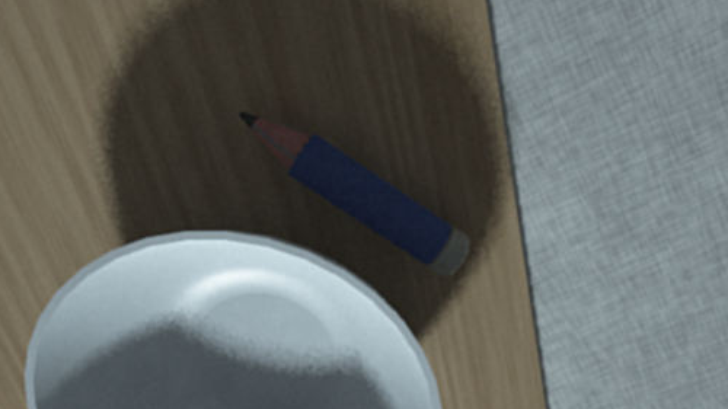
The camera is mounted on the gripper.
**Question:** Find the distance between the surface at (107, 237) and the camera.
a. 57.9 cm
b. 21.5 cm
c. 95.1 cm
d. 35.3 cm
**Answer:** b

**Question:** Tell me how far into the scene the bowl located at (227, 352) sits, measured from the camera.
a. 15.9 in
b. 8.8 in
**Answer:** b

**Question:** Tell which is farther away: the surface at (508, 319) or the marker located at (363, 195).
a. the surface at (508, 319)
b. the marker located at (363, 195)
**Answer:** a

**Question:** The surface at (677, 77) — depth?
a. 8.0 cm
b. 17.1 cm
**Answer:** b

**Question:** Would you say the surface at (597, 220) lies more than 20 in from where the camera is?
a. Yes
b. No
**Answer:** b

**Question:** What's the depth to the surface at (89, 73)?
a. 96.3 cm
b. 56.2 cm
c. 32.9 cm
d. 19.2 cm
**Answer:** d

